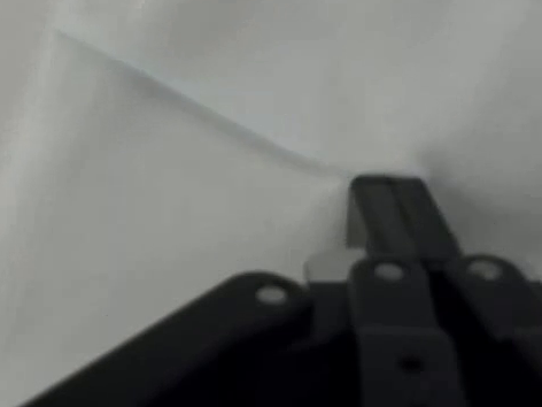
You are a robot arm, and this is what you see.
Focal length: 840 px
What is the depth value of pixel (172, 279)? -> 0.177 m.
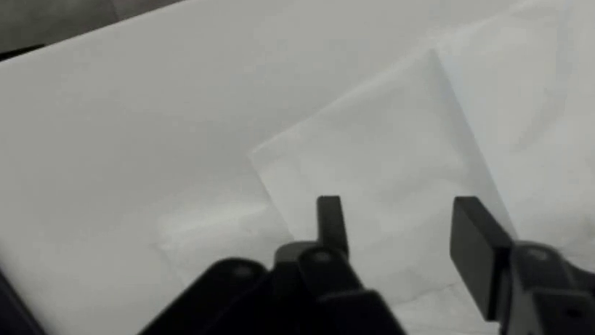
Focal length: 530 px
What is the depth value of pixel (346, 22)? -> 0.267 m.
